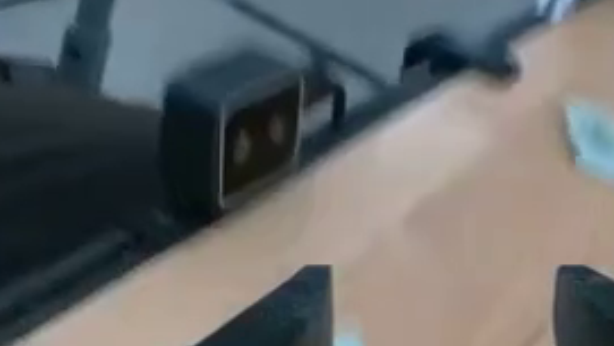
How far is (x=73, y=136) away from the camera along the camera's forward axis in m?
0.303

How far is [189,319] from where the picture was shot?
0.230 m

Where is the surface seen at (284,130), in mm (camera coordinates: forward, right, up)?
(262, -7, 15)

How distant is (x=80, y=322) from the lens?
0.734 feet

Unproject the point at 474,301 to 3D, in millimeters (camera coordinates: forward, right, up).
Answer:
(254, 59, -46)

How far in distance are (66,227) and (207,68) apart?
0.087 m

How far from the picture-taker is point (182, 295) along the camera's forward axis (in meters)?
0.237

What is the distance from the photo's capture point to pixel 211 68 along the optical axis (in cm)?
24.5

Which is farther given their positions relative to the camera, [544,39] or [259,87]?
[544,39]

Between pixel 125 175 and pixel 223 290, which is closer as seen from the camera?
pixel 223 290

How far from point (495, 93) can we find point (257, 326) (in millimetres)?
324

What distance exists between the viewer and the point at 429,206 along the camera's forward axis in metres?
0.294

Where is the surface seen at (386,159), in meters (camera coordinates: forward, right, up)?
(0.317, 0.035, 0.006)

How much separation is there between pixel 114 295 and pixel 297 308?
0.158 m

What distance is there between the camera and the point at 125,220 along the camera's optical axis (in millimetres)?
264

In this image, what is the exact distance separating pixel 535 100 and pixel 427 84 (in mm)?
61

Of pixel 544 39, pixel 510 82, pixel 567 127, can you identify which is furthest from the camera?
pixel 544 39

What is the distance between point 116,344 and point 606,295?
0.163 m

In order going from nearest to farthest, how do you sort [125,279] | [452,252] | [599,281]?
[599,281]
[125,279]
[452,252]

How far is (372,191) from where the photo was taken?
29.6 cm

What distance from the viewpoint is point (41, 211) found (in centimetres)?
28.5

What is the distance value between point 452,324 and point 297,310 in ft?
0.553
